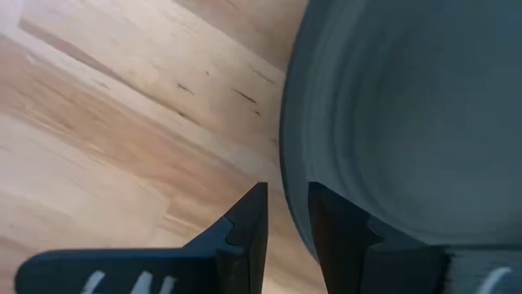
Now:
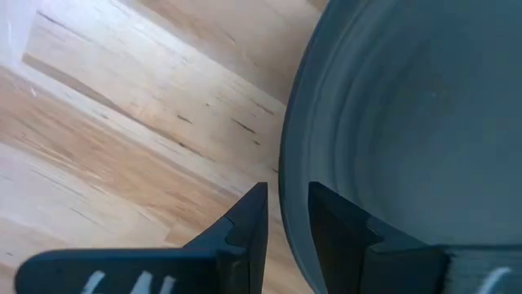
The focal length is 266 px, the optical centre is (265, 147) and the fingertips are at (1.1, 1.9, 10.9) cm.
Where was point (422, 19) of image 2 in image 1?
out of view
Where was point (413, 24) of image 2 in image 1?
out of view
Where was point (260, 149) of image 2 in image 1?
[260, 119]
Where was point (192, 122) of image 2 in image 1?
[192, 92]
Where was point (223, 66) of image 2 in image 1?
[222, 32]
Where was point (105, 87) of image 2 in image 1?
[104, 55]
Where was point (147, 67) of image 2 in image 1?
[146, 34]
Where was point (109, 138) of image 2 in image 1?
[109, 108]
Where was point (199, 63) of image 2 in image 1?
[198, 29]
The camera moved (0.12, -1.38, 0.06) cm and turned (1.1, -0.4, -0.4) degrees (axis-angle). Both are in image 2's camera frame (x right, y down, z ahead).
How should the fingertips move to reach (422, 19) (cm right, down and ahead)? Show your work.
Match in image 1: out of view, so can't triangulate
Depth ≈ 12.4 cm
Right of the camera ≈ 7.4 cm
Down from the camera ≈ -6.1 cm
From the fingertips = (right, down, depth) - fingertips = (7.4, -6.1, 12.4) - (1.1, 1.9, 10.9) = (6.3, -8.0, 1.5) cm
Between the fingers? no
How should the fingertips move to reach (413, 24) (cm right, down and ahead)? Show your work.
Match in image 1: out of view, so can't triangulate
Depth ≈ 12.4 cm
Right of the camera = (x - centre x) · depth / focal length = (413 - 265) · 12.4 / 266 = 6.9 cm
Down from the camera = (y - centre y) · depth / focal length = (24 - 147) · 12.4 / 266 = -5.7 cm
From the fingertips = (right, down, depth) - fingertips = (6.9, -5.7, 12.4) - (1.1, 1.9, 10.9) = (5.8, -7.6, 1.5) cm
Between the fingers? no
